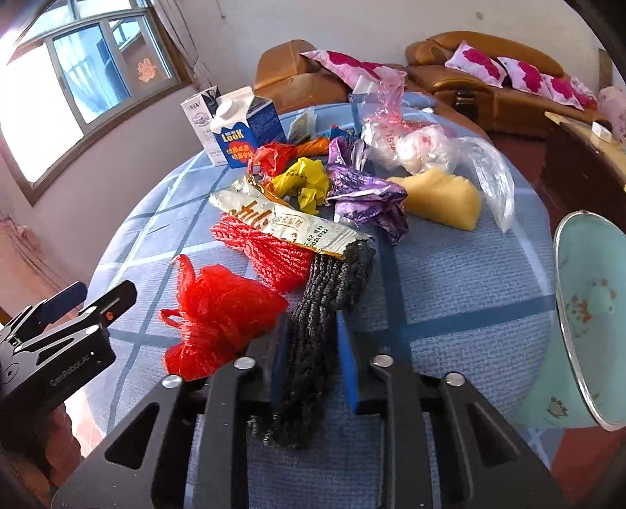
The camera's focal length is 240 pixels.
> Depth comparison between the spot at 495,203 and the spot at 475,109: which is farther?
the spot at 475,109
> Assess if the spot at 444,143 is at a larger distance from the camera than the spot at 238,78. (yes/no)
no
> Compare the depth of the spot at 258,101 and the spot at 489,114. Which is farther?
the spot at 489,114
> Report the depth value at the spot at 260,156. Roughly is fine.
254 millimeters
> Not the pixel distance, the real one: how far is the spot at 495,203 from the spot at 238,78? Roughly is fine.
2639 millimeters
